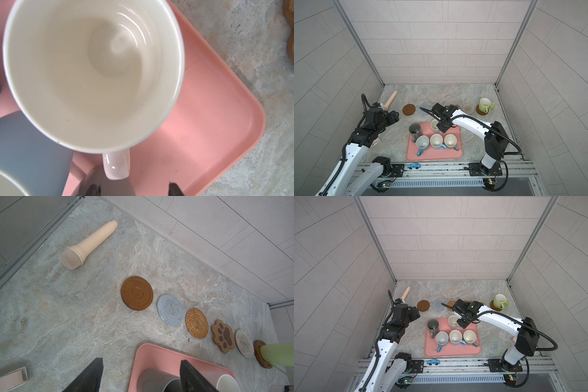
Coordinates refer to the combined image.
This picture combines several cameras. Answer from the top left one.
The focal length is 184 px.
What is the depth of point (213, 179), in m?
0.211
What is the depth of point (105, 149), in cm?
9.4
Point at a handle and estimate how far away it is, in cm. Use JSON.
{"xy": [116, 165], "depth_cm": 11.4}
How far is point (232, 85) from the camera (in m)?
0.194
